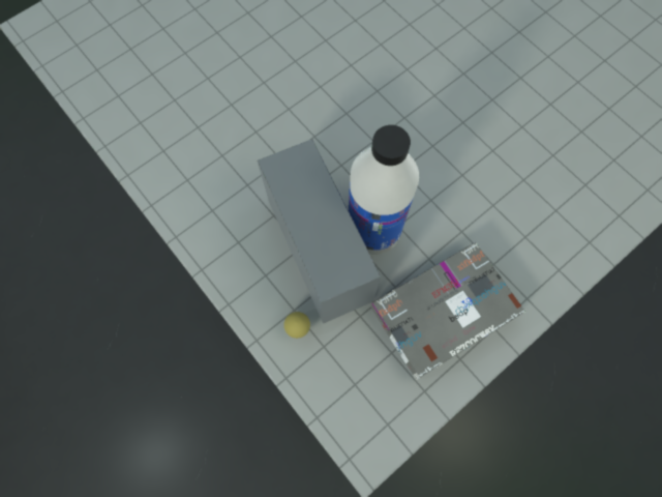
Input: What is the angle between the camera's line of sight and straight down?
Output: 19°
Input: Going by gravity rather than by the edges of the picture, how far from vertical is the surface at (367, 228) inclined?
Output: 0°
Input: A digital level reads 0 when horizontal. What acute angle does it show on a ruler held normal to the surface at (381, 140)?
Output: 90°
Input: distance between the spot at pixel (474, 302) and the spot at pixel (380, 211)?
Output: 15 cm
